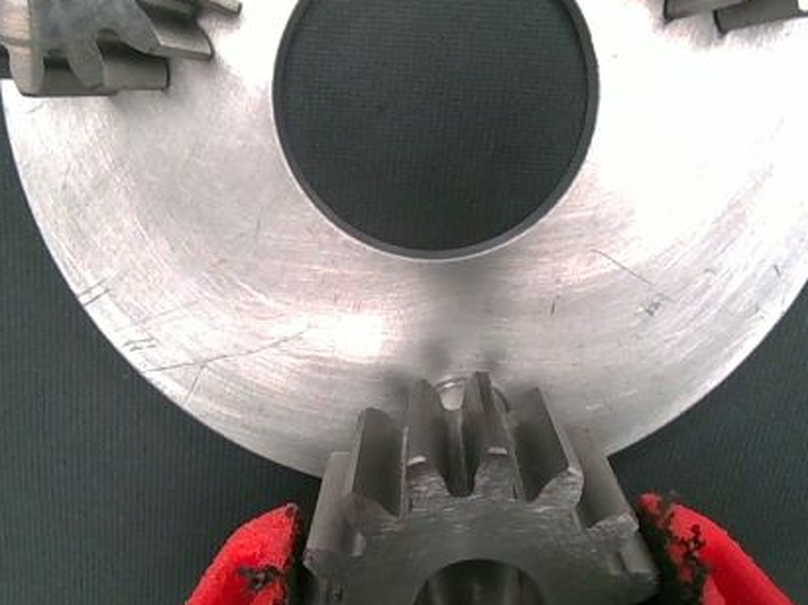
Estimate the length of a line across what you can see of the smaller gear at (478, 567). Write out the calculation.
Actual span ≈ 3.7 cm
Edge pixels: (308, 537), (645, 598)
Span in the image = √((645 - 308)² + (598 - 537)²) = 342 px
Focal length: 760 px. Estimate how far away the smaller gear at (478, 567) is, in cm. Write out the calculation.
Depth = focal length × actual span / span in the image = 760 × 3.7 / 342 = 8.2 cm
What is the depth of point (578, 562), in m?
0.081
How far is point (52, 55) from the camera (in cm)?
9.2
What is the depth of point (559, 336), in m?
0.129
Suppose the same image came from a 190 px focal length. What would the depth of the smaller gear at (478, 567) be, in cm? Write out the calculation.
Depth = focal length × actual span / span in the image = 190 × 3.7 / 342 = 2.1 cm
